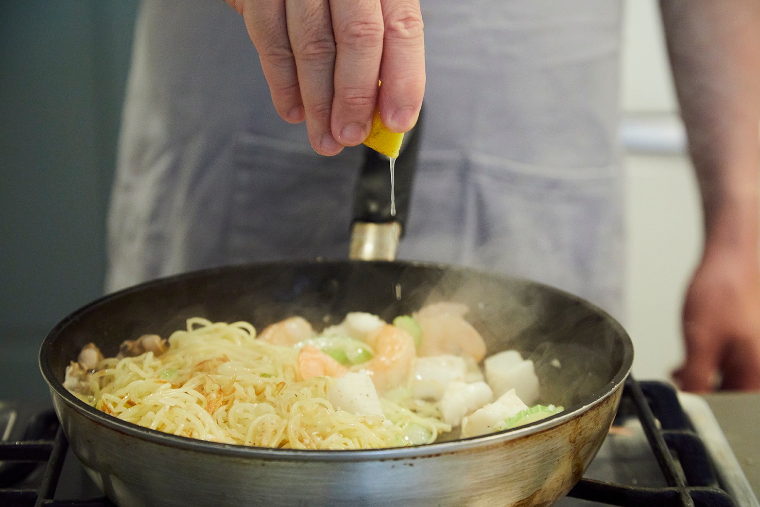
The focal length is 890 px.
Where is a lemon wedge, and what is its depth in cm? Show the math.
Location: (383, 137)
Edge pixels: (372, 116), (396, 156)
Span in the image = √((396 - 372)² + (156 - 116)²) = 47 px
Physical span ≈ 1.8 cm
Distance = focal length · physical span / span in the image = 890 · 1.8 / 47 = 34.1 cm
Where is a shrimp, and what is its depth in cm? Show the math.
Location: (448, 331)
Edge pixels: (416, 312), (485, 354)
Span in the image = √((485 - 416)² + (354 - 312)²) = 81 px
Physical span ≈ 4.0 cm
Distance = focal length · physical span / span in the image = 890 · 4.0 / 81 = 44.0 cm
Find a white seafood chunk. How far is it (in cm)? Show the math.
Location: (492, 415)
Edge pixels: (461, 432), (520, 399)
Span in the image = √((520 - 461)² + (432 - 399)²) = 68 px
Physical span ≈ 2.7 cm
Distance = focal length · physical span / span in the image = 890 · 2.7 / 68 = 35.3 cm
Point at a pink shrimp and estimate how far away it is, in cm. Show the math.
Location: (390, 358)
Edge pixels: (383, 392), (396, 327)
Span in the image = √((396 - 383)² + (392 - 327)²) = 66 px
Physical span ≈ 3.1 cm
Distance = focal length · physical span / span in the image = 890 · 3.1 / 66 = 41.8 cm
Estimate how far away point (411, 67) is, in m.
0.323
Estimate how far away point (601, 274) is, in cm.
59.2
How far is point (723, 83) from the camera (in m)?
0.551
